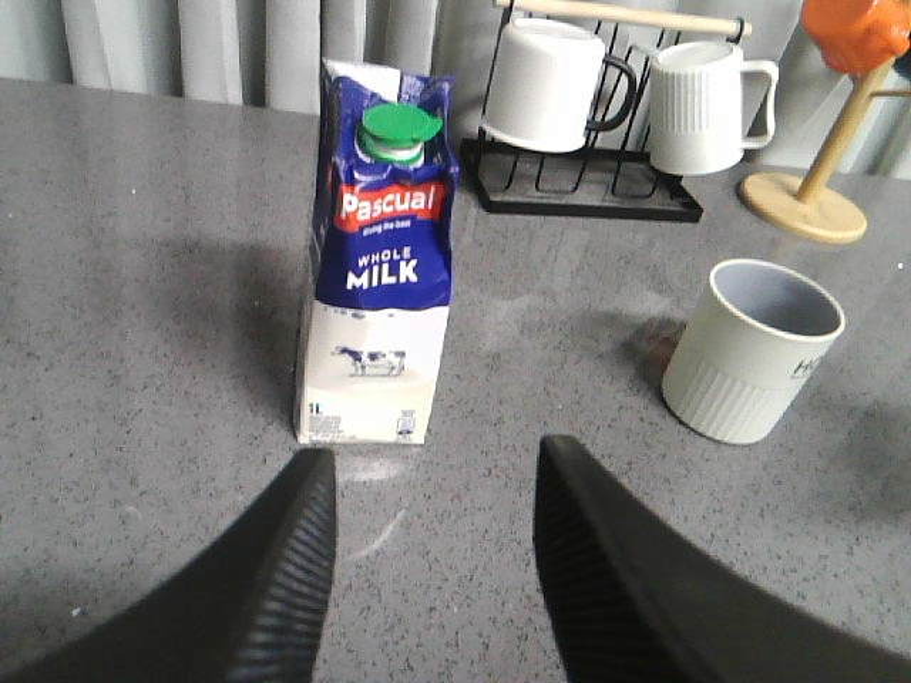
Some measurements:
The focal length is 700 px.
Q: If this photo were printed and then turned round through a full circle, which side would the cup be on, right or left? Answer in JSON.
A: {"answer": "right"}
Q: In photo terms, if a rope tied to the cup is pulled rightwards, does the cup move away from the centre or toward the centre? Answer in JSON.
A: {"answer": "away from the centre"}
